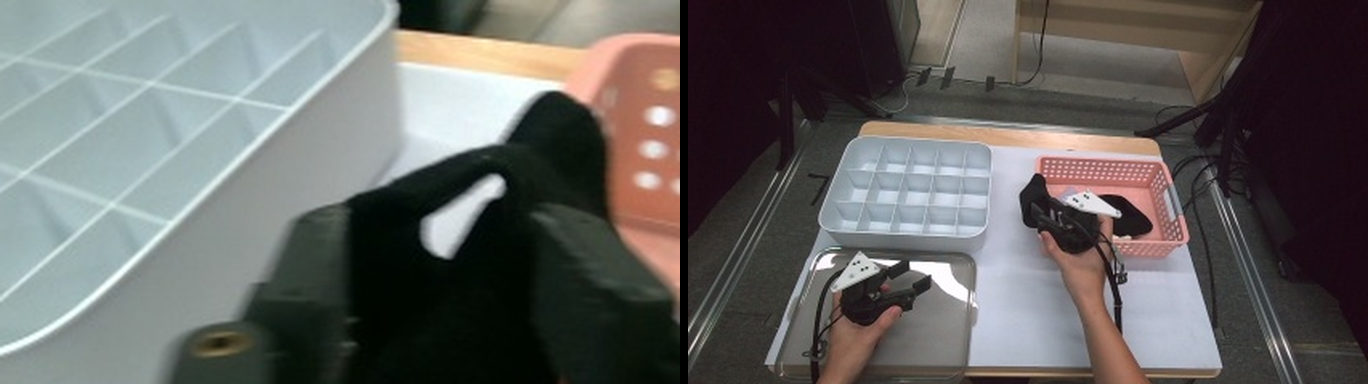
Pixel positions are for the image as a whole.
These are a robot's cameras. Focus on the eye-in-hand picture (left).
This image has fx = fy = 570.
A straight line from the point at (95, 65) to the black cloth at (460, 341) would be 320mm long.
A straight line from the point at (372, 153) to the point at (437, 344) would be 183mm long.
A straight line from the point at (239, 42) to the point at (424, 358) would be 293mm long.
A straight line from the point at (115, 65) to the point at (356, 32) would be 158mm long.
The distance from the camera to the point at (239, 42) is 360mm.
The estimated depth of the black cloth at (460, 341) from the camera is 106mm.
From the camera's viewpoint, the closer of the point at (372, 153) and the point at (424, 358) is the point at (424, 358).
